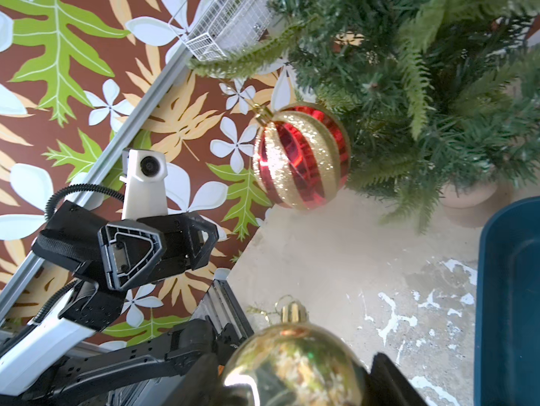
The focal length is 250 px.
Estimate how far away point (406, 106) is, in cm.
18.1
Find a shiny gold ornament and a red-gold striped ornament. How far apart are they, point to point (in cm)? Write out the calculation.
Shiny gold ornament: at (292, 400), depth ~ 6.9 cm
Red-gold striped ornament: at (302, 148), depth ~ 16.5 cm
Gap across the image ~ 9.2 cm
Depth gap = 16.5 - 6.9 = 9.6 cm
Straight-line distance = sqrt(gap across the image**2 + depth gap**2) = sqrt(9.2**2 + 9.6**2) = 13.3 cm
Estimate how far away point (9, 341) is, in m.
0.371
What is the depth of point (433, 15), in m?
0.135
